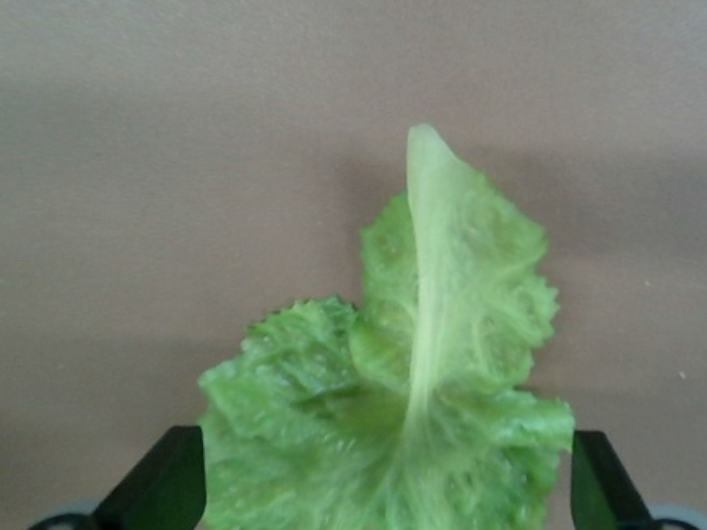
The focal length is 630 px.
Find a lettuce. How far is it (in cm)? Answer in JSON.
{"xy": [377, 451], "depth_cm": 18.2}
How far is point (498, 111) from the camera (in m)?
0.178
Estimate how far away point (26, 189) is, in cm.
18.0
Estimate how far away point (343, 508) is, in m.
0.192
